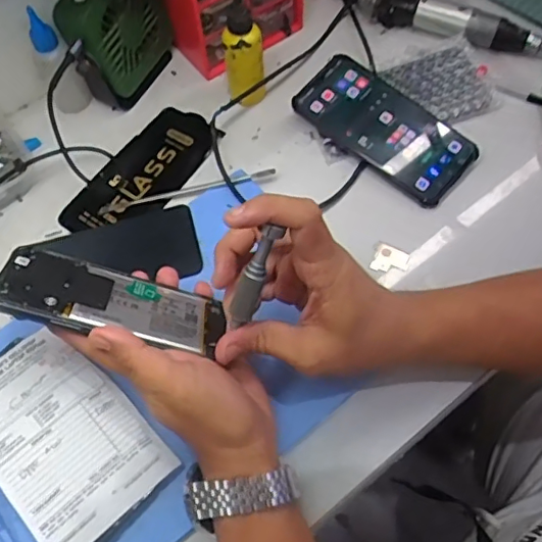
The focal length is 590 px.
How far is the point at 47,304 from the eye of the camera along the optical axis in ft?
1.25

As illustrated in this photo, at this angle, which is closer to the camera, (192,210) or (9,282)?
(9,282)

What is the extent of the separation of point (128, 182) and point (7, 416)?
0.759 ft

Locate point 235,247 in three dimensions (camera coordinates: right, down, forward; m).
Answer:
(-0.023, -0.015, 0.382)

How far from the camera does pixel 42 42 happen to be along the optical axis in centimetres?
52.6

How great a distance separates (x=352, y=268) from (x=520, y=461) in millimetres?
399

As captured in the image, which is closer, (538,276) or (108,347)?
(108,347)

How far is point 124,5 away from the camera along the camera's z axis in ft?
1.72

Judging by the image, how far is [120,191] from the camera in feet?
1.79

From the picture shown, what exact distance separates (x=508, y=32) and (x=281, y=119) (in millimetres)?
273

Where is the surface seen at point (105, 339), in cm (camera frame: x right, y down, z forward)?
(-10.3, 4.3, 36.6)

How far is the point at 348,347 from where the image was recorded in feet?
1.22

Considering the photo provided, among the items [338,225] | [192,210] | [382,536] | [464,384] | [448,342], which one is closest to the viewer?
[448,342]

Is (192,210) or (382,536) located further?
(382,536)

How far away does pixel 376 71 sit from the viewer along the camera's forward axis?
0.59m

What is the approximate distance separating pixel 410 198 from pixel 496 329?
17.1cm

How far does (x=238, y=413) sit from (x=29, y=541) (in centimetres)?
17.5

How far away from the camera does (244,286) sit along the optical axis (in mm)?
363

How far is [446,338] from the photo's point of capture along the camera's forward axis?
1.302ft

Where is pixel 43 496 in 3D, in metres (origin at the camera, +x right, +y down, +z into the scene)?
(-0.157, 0.156, 0.405)

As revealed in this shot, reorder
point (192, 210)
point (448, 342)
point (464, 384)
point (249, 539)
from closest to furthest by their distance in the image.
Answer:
point (249, 539) < point (448, 342) < point (464, 384) < point (192, 210)

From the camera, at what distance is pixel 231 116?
0.58 m

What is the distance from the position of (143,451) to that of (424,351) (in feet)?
0.69
